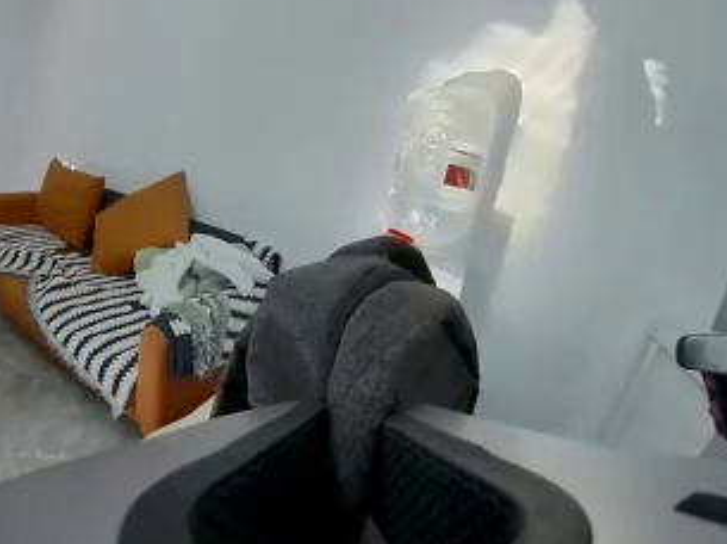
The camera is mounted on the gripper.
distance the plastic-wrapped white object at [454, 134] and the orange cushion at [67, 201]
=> 70.2 inches
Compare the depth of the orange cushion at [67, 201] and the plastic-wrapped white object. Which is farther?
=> The orange cushion
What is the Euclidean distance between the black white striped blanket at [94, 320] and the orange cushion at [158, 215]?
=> 20.4 inches
